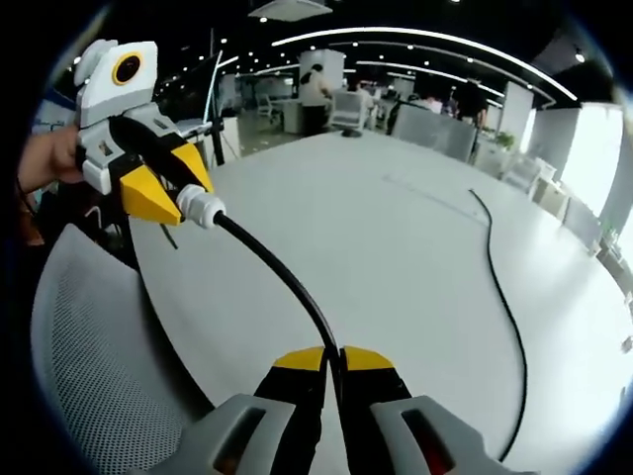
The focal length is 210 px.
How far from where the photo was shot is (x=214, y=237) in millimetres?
328

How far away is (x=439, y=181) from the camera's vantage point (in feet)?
1.89

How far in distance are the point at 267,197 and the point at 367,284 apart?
0.29 m

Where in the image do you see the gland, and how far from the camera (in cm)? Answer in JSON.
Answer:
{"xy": [200, 210], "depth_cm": 9.8}

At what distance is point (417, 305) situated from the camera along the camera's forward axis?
0.25 meters

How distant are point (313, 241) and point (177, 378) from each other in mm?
280

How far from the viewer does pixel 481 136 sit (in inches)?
80.95

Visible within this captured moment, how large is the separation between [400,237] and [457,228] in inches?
6.32

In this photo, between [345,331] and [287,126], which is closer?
[345,331]

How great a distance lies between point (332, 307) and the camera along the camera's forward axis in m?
0.24

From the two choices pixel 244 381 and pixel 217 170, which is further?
pixel 217 170

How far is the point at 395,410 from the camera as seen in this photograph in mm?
48

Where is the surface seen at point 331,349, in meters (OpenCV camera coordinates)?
(0.003, 0.057, 0.105)

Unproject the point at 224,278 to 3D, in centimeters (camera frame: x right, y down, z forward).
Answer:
(-14.2, 4.5, 26.6)

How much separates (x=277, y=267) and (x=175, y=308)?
0.734 feet

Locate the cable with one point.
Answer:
[285, 280]

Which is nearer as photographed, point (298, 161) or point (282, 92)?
point (298, 161)

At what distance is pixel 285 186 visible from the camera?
47.3 cm

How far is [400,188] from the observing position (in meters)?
0.50
